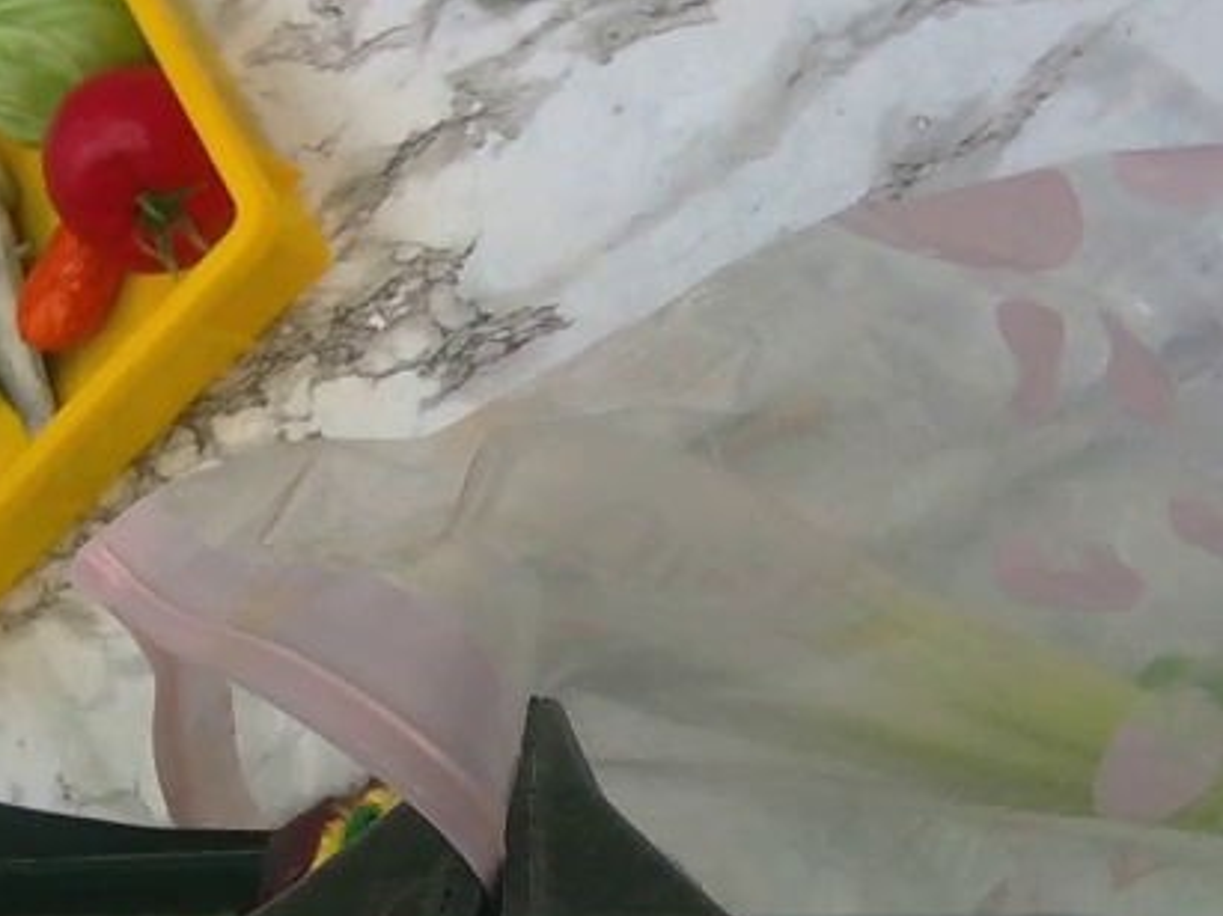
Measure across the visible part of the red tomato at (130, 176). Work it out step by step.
Real size ~ 6.5 cm
Endpoints: (61, 213), (198, 140)
Size in pixels = sqrt((198 - 61)**2 + (213 - 140)**2) = 155 px
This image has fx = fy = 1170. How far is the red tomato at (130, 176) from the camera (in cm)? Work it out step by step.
Distance = focal length * real size / size in pixels = 1170 * 6.5 / 155 = 49.1 cm
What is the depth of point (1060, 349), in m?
0.35
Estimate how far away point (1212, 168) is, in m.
0.34
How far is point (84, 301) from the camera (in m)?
0.54
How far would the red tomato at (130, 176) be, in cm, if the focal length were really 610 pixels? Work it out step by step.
Distance = focal length * real size / size in pixels = 610 * 6.5 / 155 = 25.6 cm
